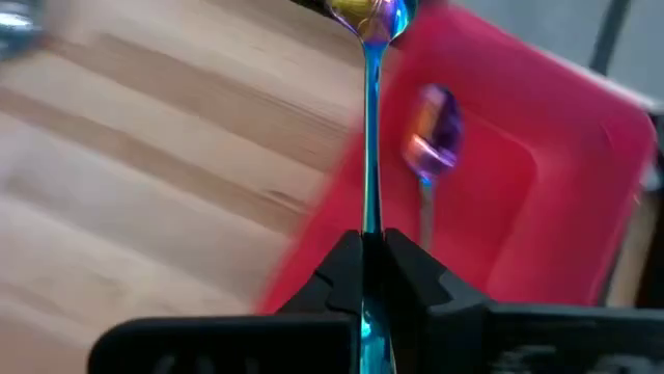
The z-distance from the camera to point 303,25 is 22.2 cm.
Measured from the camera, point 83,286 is 19.3 cm away.
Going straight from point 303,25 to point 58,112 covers 16.1 cm.
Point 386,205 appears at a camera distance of 21.0 cm.
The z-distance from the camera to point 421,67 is 20.6 cm.
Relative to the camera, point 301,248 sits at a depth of 20.4 cm.
